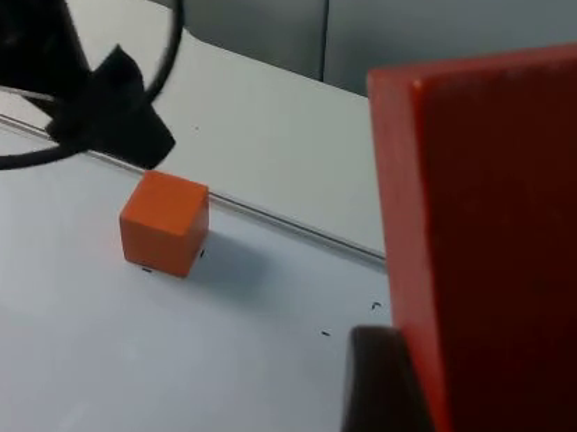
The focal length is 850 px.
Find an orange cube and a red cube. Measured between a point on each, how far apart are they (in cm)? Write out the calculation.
Orange cube: at (165, 223), depth ≈ 58.1 cm
Red cube: at (549, 250), depth ≈ 9.0 cm
Gap across the image ≈ 9.9 cm
Depth gap = 58.1 − 9.0 = 49.1 cm
Straight-line distance = √(gap across the image² + depth gap²) = √(9.9² + 49.1²) = 50.1 cm
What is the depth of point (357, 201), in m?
0.672
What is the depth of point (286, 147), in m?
0.711
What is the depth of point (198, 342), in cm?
58.1
